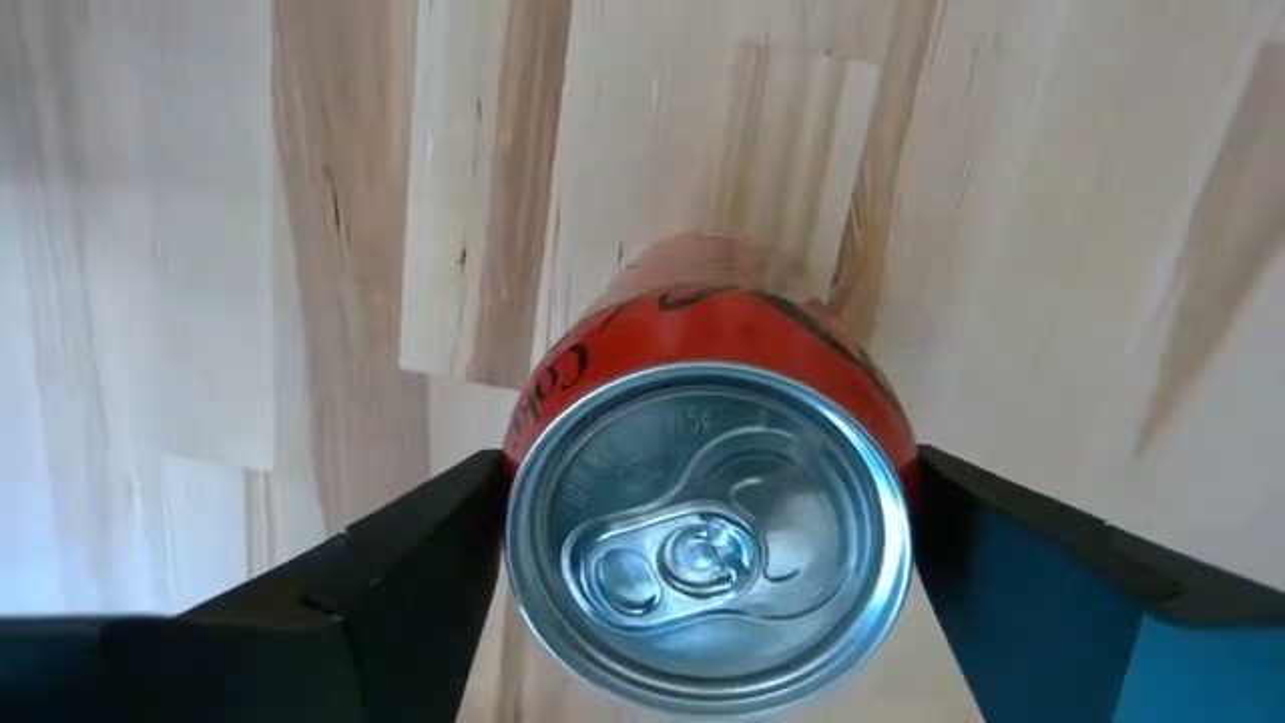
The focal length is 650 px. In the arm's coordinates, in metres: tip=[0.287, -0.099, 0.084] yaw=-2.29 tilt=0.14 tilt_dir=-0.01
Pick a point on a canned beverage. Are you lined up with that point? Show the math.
Canned beverage: at (711, 440)
Going straight down, the gripper lands at: (707, 481)
Offset right in the picture ≈ 0.000 m
Offset up in the picture ≈ 0.015 m
Picture right, in the arm's axes = (cos(yaw), sin(yaw)) = (cos(-2.29), sin(-2.29)) = (-0.659, -0.752)
Picture up, in the arm's axes = (-sin(yaw), cos(yaw)) = (0.752, -0.659)
Move = offset right × picture right + offset up × picture up = 0.000 × (-0.659, -0.752) + 0.015 × (0.752, -0.659) = (0.011, -0.010) m
Goal = tip + move = (0.287, -0.099) + (0.011, -0.010) = (0.298, -0.109) m
Distance to move = √(0.011² + (-0.010)²) = 0.015 m
Lined up (within 0.02 m)? 0.015 < 0.02, so yes
